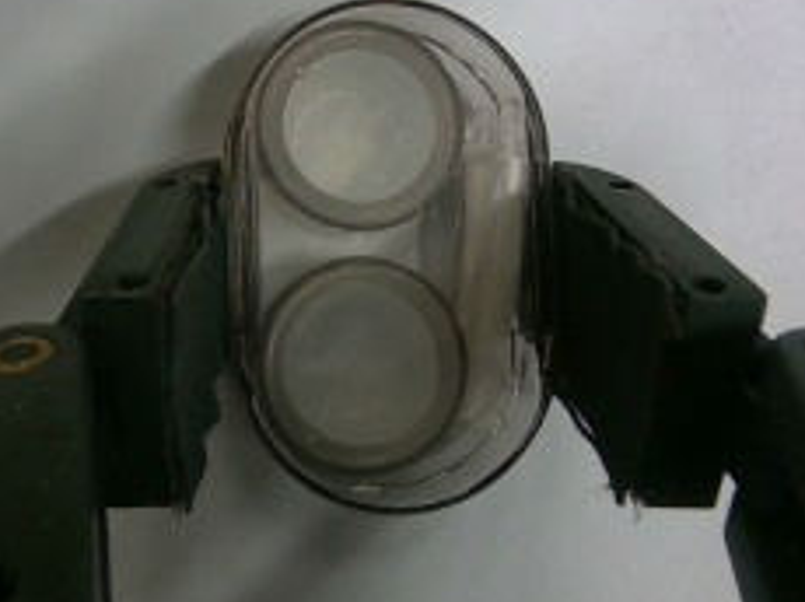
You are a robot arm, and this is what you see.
the small oval case maximum length: 6cm
estimated width of the small oval case: 4cm
